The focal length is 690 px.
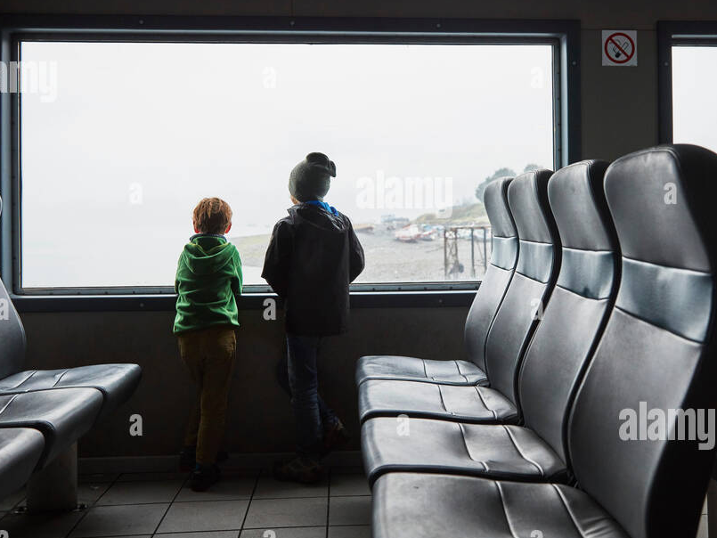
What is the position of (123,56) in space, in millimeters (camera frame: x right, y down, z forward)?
(-1249, -1136, 3745)

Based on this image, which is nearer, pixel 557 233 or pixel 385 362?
pixel 557 233

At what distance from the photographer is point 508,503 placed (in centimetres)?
168

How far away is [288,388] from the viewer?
3427 millimetres

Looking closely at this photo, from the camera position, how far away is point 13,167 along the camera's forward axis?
3.75 metres

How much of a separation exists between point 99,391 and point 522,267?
68.0 inches

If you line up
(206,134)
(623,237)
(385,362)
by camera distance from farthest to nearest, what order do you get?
(206,134) → (385,362) → (623,237)

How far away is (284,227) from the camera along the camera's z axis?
3.19m

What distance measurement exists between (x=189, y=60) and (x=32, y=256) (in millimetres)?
1329

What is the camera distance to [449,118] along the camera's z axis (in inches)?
150

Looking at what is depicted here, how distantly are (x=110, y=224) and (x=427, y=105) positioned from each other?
1.83m

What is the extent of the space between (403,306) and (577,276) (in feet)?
5.59

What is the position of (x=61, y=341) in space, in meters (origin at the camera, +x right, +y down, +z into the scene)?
(-1.49, 0.36, 3.64)

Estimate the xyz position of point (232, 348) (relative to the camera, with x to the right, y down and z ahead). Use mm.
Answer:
(-576, 363, 3260)

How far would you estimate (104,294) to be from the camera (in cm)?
370

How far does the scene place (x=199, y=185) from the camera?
3.79 metres

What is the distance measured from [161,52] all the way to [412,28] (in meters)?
1.35

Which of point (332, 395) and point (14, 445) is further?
point (332, 395)

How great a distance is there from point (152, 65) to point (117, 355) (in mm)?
1537

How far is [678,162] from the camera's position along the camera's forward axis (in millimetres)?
1244

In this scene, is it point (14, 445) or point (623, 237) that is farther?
point (14, 445)

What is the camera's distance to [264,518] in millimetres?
2924

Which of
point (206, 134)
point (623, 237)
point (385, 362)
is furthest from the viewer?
point (206, 134)
